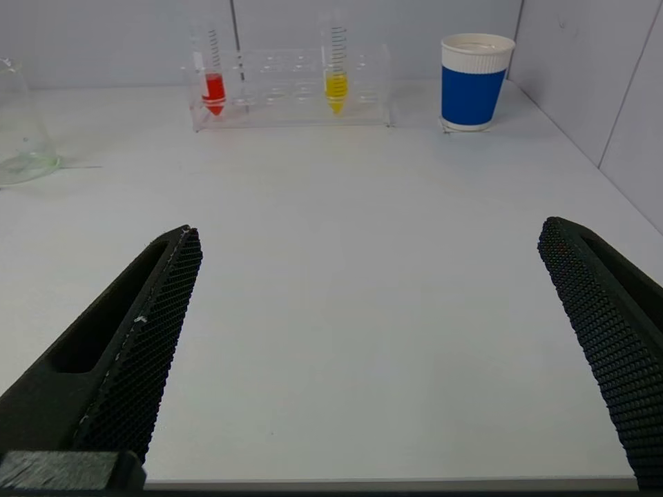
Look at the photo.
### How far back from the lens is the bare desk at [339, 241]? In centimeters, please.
It's roughly 35.2 cm from the lens.

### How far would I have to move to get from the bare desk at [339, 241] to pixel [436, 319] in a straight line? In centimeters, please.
Looks like 10.5 cm.

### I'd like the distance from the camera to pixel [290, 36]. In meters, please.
Maybe 0.643 m.

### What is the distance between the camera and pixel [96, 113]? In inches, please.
23.4 in or so.

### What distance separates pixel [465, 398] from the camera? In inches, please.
It's roughly 9.3 in from the lens.

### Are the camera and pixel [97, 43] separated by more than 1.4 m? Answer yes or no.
no

